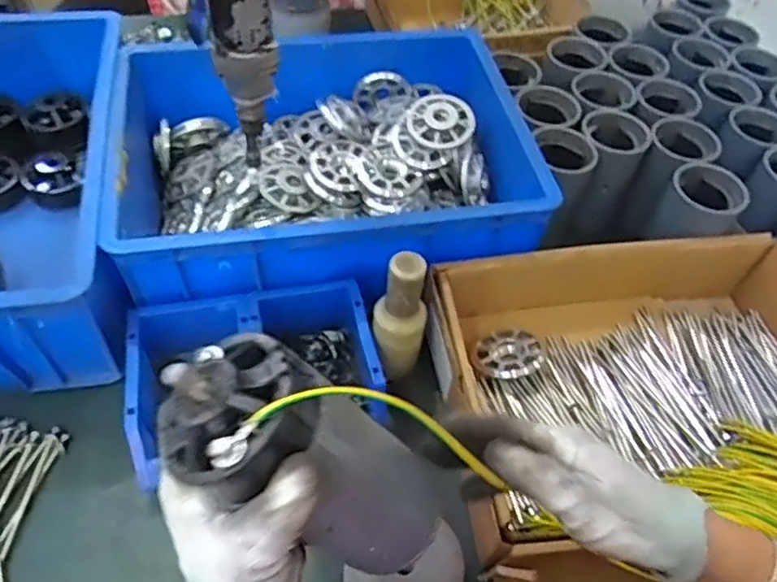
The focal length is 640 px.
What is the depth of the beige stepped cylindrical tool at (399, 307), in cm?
58.0
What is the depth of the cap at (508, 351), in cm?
62.8
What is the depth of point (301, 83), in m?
0.622
